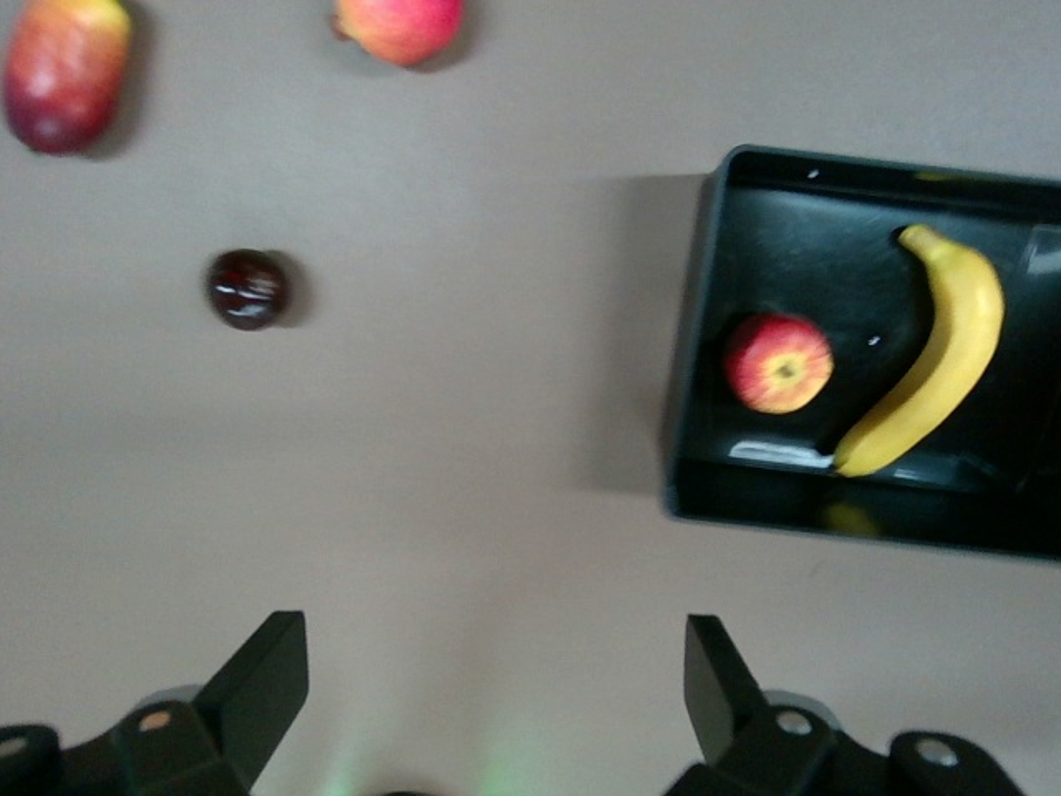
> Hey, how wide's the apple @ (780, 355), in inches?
2.9 inches
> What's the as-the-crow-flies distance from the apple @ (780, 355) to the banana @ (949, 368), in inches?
5.1 inches
